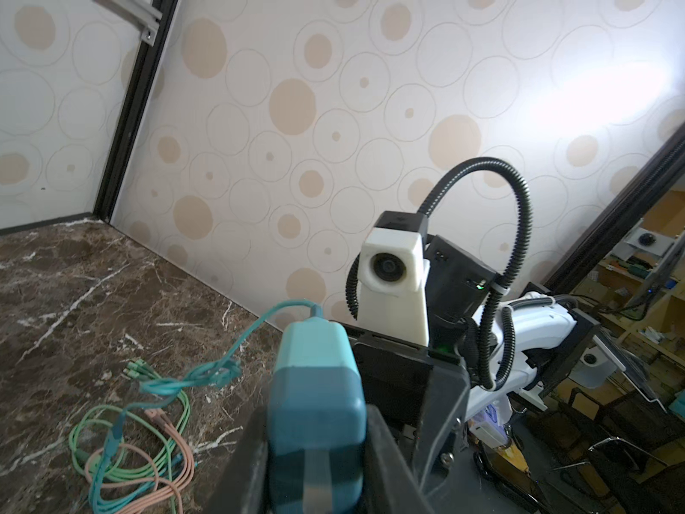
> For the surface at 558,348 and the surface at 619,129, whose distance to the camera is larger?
surface at 619,129
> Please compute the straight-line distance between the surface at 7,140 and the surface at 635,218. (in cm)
117.4
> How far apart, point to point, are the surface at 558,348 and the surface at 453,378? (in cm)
37.4
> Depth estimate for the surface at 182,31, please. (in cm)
58.2
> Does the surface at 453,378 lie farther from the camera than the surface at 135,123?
No.
